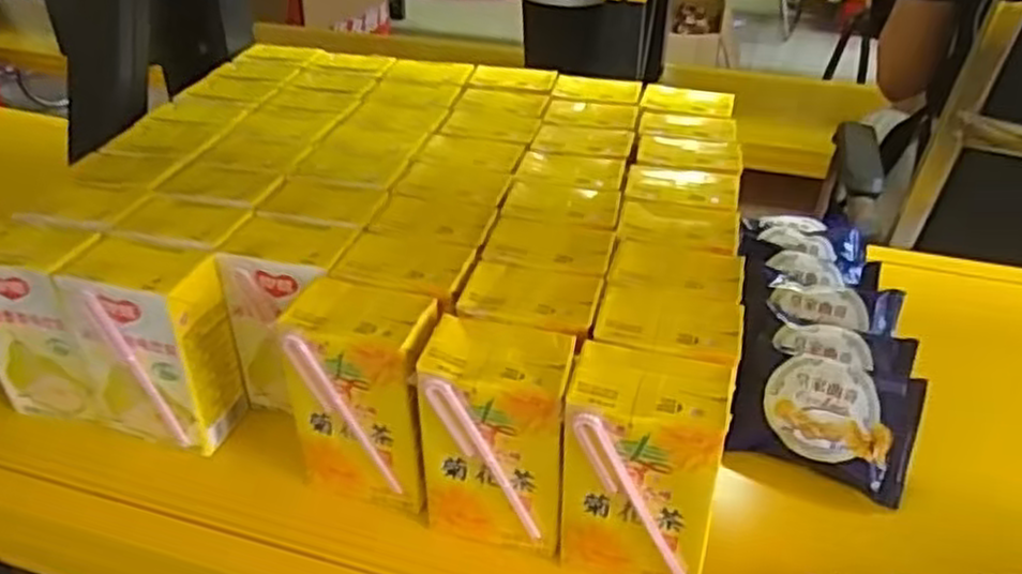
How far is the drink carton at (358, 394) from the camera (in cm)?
38.6
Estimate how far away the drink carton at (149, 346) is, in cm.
42.2
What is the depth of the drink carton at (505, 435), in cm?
36.6
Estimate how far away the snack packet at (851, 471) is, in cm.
42.4
